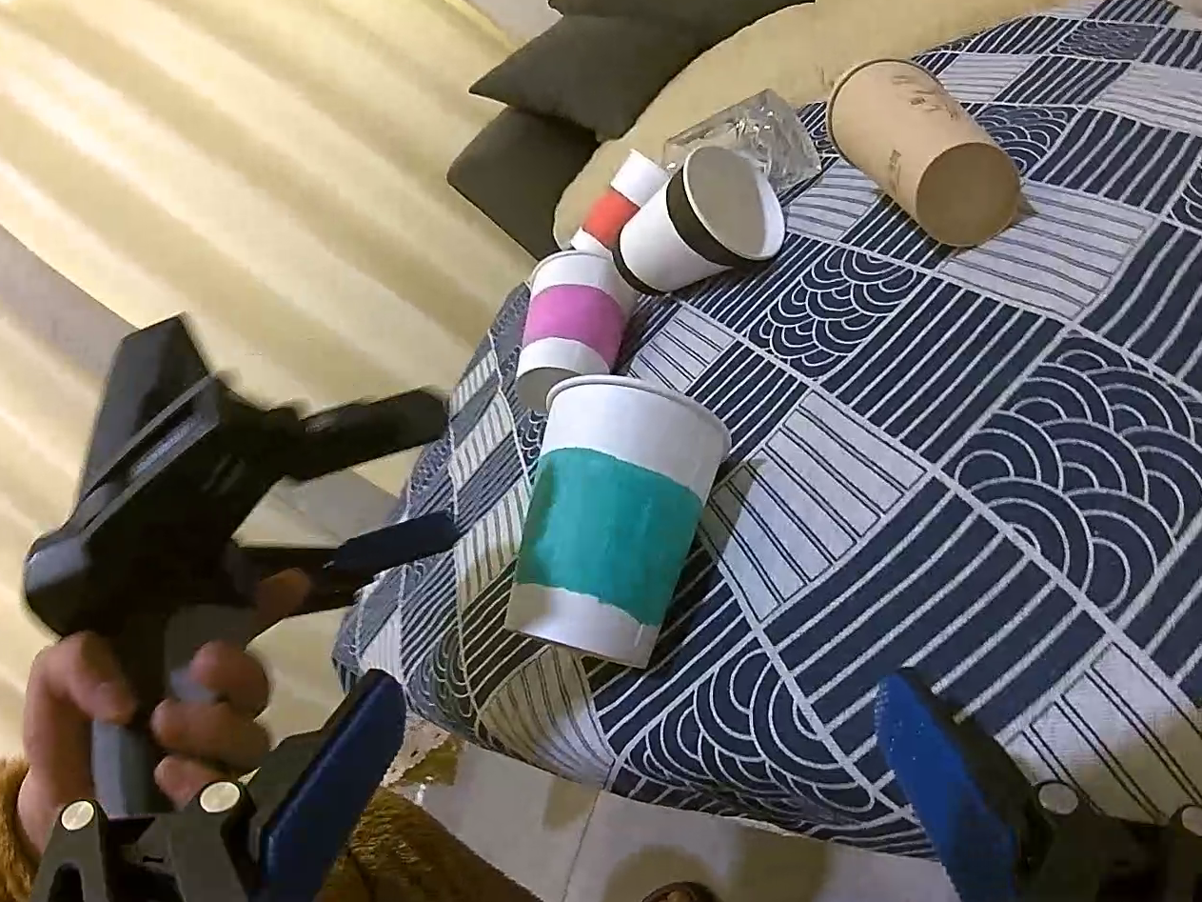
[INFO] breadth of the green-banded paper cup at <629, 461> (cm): 6
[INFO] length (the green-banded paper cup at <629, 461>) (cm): 9
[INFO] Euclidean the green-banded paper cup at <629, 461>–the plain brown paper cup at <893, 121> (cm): 18
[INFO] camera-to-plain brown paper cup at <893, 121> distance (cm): 19
